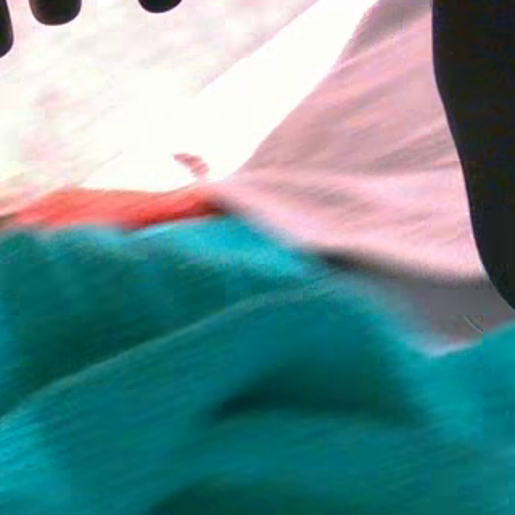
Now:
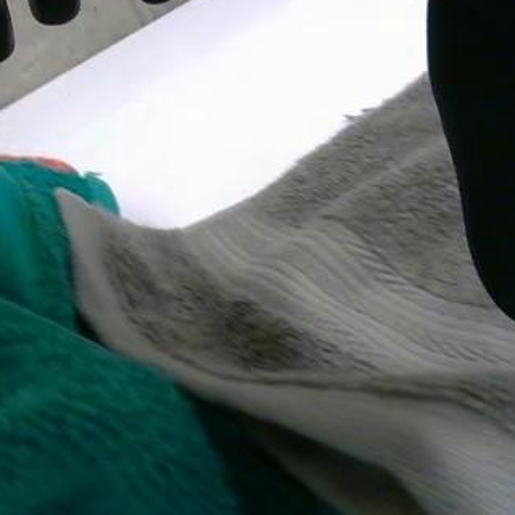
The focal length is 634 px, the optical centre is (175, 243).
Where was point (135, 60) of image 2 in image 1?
[234, 96]
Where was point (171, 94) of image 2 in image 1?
[274, 119]
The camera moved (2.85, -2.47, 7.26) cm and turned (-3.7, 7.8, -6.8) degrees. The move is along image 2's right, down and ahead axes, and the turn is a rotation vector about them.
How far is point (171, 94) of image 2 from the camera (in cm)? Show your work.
In image 1: (274, 119)
Lens distortion: small
Corrected for the turn = (274, 119) rotated by (3.7, -7.8, 6.8) degrees = (204, 85)
Disparity in x = 204 - 171 = 33 px
Pixels from centre = 204 - 175 = 29 px
Depth = (focal length * move right - pixels from centre * move ahead) / disparity = (634 * 2.85 - 29 * 7.26) / 33 = (1806.9 - 210.54) / 33 = 1596.36 / 33 = 48.4 cm
